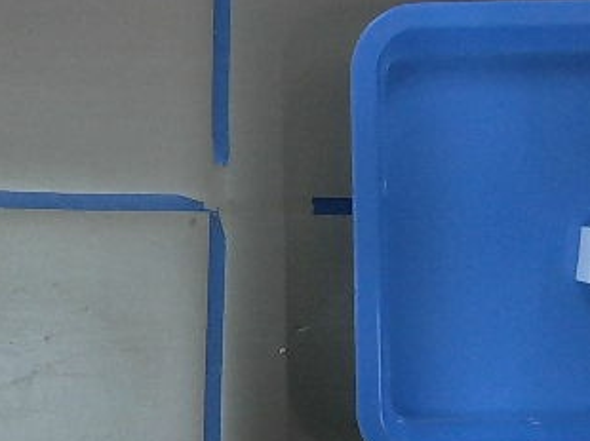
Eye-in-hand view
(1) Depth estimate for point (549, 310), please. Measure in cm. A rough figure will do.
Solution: 55
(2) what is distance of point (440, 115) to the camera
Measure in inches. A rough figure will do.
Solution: 21
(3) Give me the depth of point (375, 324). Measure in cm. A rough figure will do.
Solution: 51
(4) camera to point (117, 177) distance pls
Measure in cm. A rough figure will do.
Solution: 52
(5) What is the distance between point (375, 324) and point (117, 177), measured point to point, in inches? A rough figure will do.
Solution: 7
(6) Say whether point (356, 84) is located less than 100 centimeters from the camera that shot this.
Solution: yep
